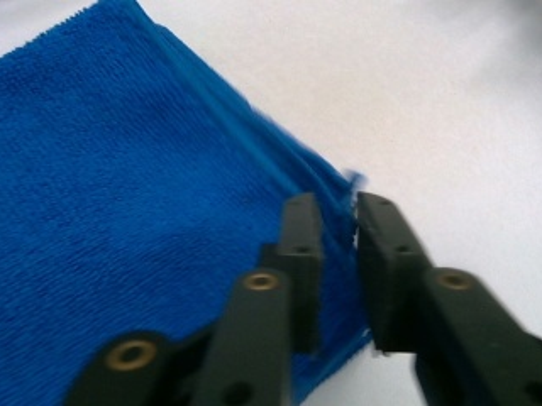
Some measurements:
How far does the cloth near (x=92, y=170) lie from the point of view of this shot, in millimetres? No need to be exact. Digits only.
111
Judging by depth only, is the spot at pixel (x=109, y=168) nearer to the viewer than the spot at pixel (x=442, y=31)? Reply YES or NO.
YES.
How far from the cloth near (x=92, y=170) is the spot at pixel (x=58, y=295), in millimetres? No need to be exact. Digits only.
36
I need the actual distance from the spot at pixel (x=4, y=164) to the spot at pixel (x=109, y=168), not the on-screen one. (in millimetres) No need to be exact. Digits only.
42
